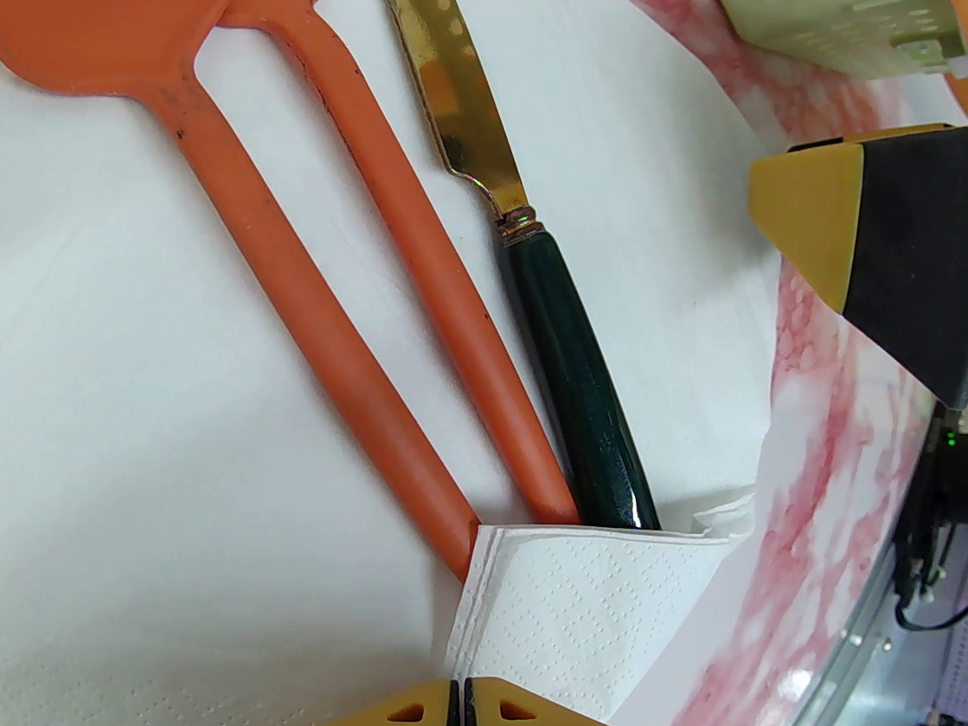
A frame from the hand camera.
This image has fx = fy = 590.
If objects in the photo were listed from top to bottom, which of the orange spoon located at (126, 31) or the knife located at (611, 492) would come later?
The knife

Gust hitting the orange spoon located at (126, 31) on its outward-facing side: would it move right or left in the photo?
Right

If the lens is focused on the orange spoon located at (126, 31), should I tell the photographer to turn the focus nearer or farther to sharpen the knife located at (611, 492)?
Farther

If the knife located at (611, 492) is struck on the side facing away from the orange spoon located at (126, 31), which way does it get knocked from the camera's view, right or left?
Left

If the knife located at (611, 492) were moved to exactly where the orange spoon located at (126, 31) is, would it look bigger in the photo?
Yes

